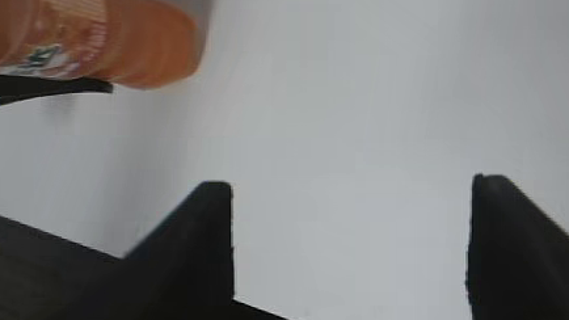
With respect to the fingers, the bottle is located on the left.
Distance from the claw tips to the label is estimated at 9.5 inches.
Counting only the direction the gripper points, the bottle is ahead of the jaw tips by 6.7 inches.
